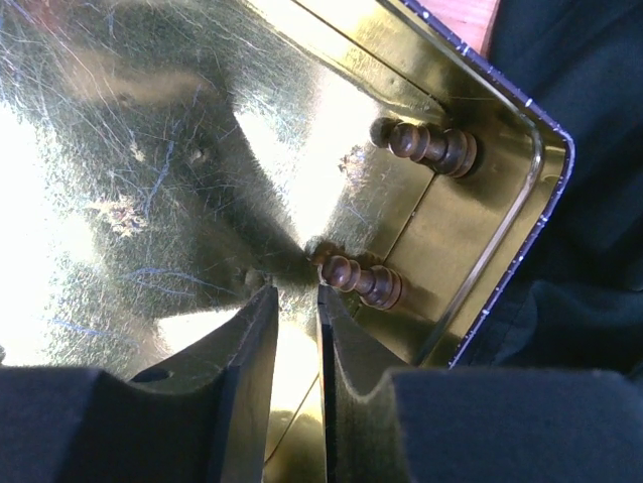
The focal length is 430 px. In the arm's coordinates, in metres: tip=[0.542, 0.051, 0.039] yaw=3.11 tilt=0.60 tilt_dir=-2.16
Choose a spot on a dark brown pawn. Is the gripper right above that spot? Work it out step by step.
Dark brown pawn: pixel (375, 282)
Going straight down, the gripper lands at: (288, 285)
Offset right in the image ≈ 0.028 m
Offset up in the image ≈ 0.002 m
Image right, in the arm's axes = (cos(yaw), sin(yaw)) = (cos(3.11), sin(3.11)) = (-1.000, 0.032)
Image up, in the arm's axes = (-sin(yaw), cos(yaw)) = (-0.032, -1.000)
Move = offset right * image right + offset up * image up = 0.028 * (-1.000, 0.032) + 0.002 * (-0.032, -1.000) = (-0.028, -0.001) m
New position = tip + move = (0.542, 0.051) + (-0.028, -0.001) = (0.514, 0.050) m
Length of the move = sqrt((-0.028)^2 + (-0.001)^2) = 0.028 m
Lined up (within 0.02 m)? 0.028 >= 0.02, so no
